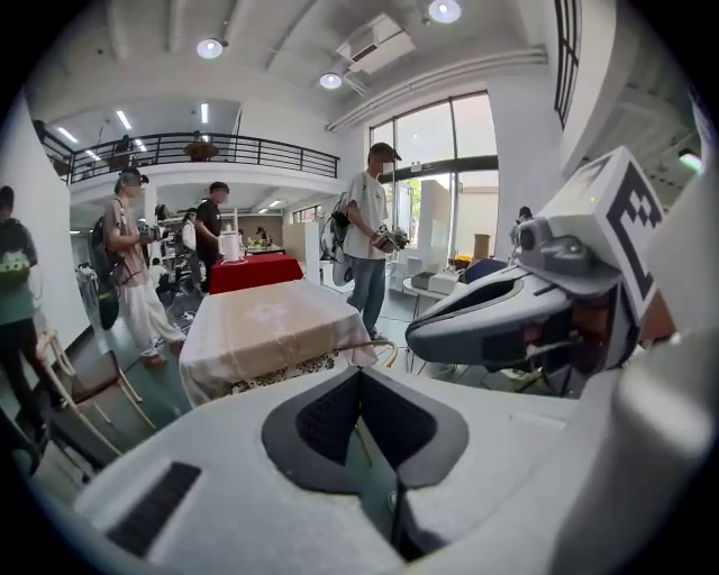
<question>Guess how far point (269, 136) is from the lens. Tell me briefly.</question>
<answer>Somewhere near 3.17 meters.</answer>
<question>need distance point (236, 170) to point (401, 272)
Tell me briefly.</question>
<answer>About 4.04 meters.</answer>
<question>Could you tell me how far apart point (271, 180) and point (491, 349) really are? Tell me briefly.</question>
<answer>Looks like 4.58 meters.</answer>
<question>In terms of distance from the camera, does point (401, 272) exceed point (388, 313)?</question>
<answer>yes</answer>
<question>Which of point (236, 170) or point (271, 180) is the shorter distance from the camera? Answer in a sentence.</question>
<answer>Point (236, 170) is the nearer one.</answer>
<question>Please tell me the depth of point (473, 213) as seen from the camera. Tell me briefly.</question>
<answer>3.12 meters from the camera.</answer>
<question>Distance of point (491, 349) from the lens? Answer in a sentence.</question>
<answer>I'd estimate 0.07 meters.</answer>
